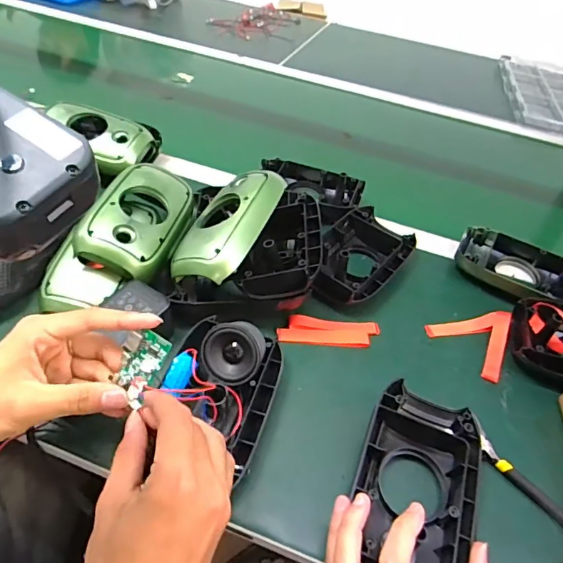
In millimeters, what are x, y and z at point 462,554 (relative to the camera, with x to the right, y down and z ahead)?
(133, 200, 336)

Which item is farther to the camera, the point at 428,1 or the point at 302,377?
the point at 428,1

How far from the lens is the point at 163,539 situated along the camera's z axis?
0.25m

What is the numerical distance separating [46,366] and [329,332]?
0.27 meters

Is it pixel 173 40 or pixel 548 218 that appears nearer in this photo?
pixel 548 218

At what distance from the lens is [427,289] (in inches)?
22.14

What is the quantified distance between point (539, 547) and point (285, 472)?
0.22 m

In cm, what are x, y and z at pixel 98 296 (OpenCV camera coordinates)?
(-18.8, 1.5, 48.2)

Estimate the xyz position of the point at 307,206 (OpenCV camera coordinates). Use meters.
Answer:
(0.032, -0.089, 0.538)

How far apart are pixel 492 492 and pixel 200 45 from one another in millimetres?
1073

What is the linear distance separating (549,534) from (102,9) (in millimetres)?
1404

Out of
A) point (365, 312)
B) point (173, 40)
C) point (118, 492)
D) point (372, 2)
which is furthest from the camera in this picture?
point (372, 2)

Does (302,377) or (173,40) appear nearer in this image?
(302,377)

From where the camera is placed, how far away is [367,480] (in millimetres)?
383

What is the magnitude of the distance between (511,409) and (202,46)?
101.1 centimetres

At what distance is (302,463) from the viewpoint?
0.41 meters

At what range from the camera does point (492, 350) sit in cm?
49.3

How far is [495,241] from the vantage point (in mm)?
596

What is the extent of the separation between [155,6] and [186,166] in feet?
2.46

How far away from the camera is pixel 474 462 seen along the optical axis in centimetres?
38.4

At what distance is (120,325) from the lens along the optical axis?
1.112 ft

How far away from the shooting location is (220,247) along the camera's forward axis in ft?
1.47

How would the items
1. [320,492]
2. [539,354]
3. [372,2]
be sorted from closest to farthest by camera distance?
[320,492] → [539,354] → [372,2]
